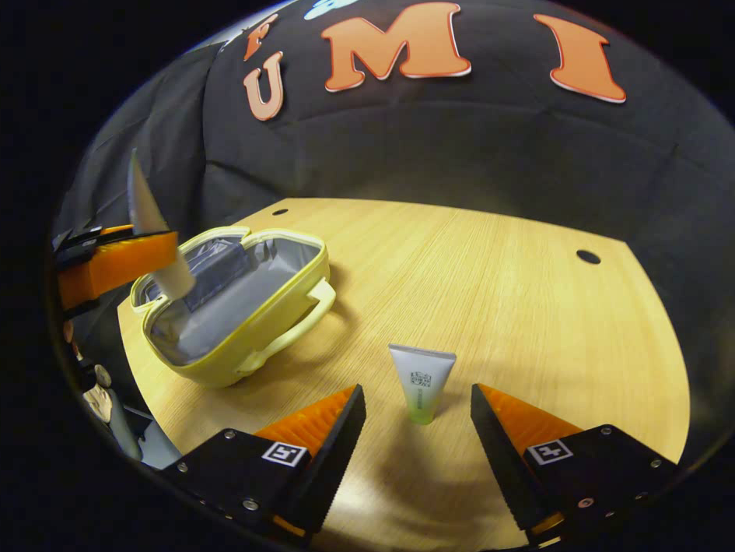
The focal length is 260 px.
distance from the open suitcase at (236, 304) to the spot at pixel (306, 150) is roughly 0.57 m
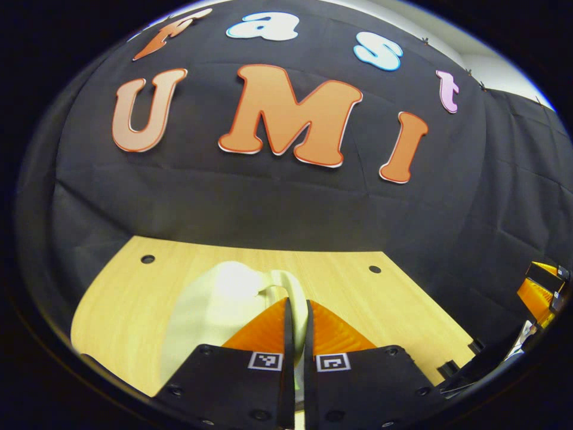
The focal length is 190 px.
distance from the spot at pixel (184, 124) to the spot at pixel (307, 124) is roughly 0.36 m
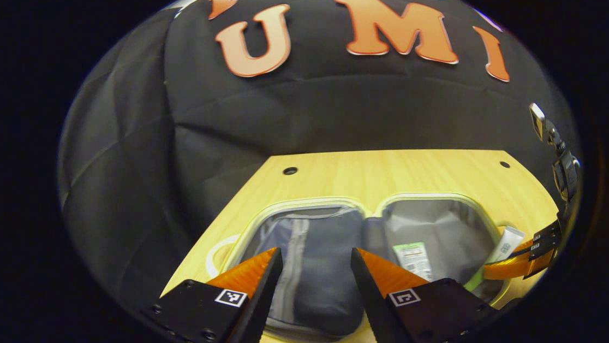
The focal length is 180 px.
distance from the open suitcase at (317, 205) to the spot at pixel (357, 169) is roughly 0.26 m
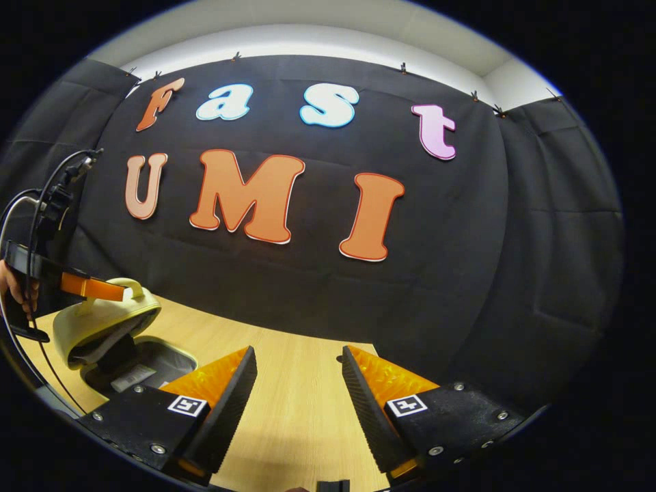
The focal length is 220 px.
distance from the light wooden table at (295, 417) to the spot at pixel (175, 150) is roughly 1.03 m
